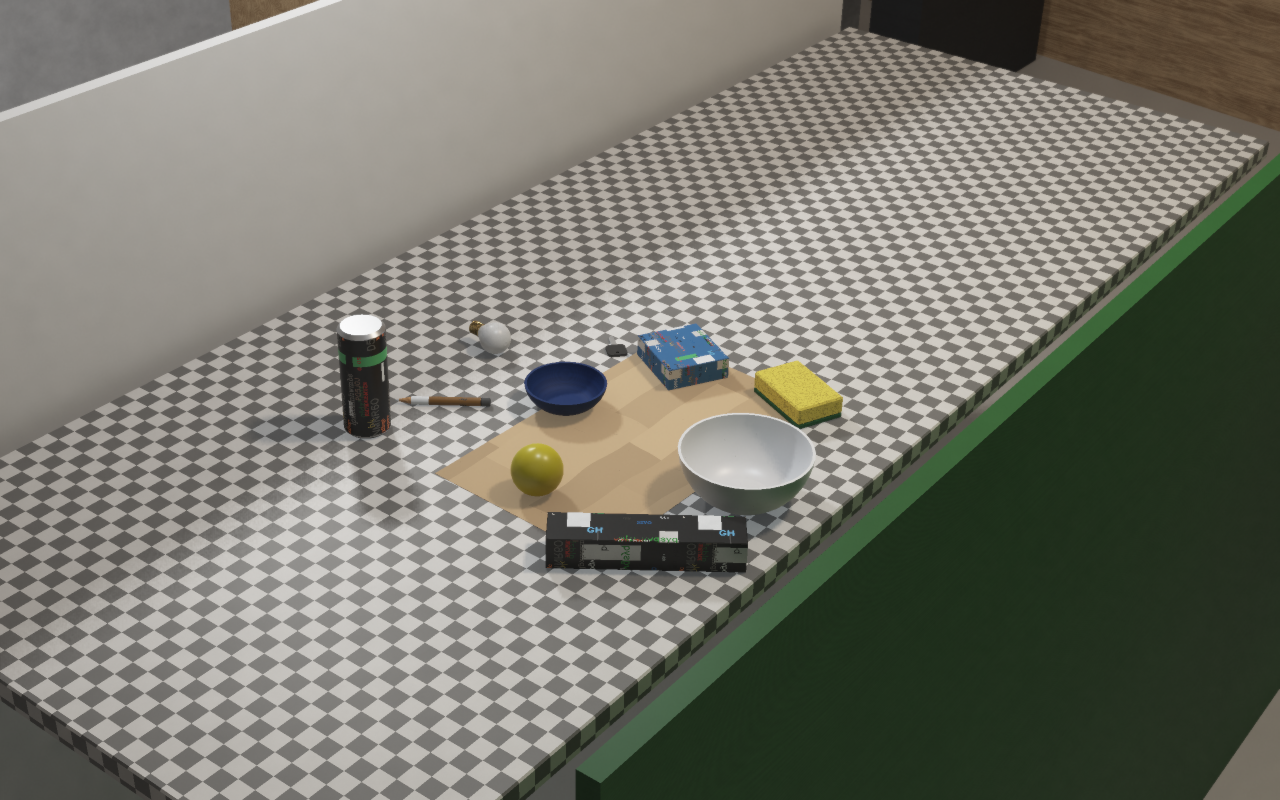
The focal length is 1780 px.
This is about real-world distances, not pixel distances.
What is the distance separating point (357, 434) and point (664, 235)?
629 mm

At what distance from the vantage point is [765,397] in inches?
81.67

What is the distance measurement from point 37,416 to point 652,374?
70.5cm

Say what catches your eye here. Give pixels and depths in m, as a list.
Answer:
- pen (446, 401): 2.047 m
- box (682, 356): 2.105 m

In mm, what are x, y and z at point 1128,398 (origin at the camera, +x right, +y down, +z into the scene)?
(479, -1, 1741)

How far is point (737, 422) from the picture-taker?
76.48 inches

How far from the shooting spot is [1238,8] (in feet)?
16.705

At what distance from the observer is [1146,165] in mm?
2674

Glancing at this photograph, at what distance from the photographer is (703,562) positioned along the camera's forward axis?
70.57 inches

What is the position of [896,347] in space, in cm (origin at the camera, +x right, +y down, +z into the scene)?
(31.7, -6.5, 219.3)

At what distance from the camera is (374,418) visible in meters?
1.975

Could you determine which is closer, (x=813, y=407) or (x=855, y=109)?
(x=813, y=407)

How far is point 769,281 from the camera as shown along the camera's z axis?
7.646ft

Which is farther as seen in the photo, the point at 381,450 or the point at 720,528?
the point at 381,450

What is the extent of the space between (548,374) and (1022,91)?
1207 mm

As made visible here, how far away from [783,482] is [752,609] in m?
1.334

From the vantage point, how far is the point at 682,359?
2.099 metres
